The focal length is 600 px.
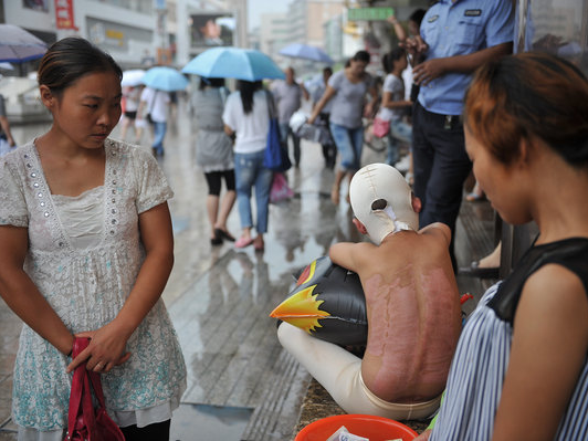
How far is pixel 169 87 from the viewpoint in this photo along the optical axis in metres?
13.2

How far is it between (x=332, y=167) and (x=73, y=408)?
11139 millimetres

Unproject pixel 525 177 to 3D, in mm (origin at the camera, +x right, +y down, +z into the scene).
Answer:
(471, -88, 1203)

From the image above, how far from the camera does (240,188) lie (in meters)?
6.59

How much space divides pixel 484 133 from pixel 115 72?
1.33m

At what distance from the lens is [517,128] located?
1.17 metres

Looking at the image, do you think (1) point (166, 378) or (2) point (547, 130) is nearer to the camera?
(2) point (547, 130)

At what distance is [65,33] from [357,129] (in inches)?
229

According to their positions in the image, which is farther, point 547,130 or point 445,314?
point 445,314

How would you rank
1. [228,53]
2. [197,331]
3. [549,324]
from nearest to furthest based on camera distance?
[549,324], [197,331], [228,53]

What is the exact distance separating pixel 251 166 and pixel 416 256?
455 cm

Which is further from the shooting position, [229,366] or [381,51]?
[381,51]

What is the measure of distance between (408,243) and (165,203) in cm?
89

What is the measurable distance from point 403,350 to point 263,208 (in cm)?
472

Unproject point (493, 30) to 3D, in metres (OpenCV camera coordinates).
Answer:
(1.17, -1.12, 3.48)

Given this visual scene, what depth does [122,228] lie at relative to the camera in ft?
6.64

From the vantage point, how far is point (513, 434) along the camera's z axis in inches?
46.9

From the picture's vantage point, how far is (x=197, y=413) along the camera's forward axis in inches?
137

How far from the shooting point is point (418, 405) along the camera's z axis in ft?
7.02

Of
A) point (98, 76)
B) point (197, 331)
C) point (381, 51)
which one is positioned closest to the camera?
point (98, 76)

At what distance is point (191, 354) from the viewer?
423 cm

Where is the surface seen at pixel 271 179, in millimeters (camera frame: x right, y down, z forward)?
(-253, -457, 6654)

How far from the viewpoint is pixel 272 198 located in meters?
6.73
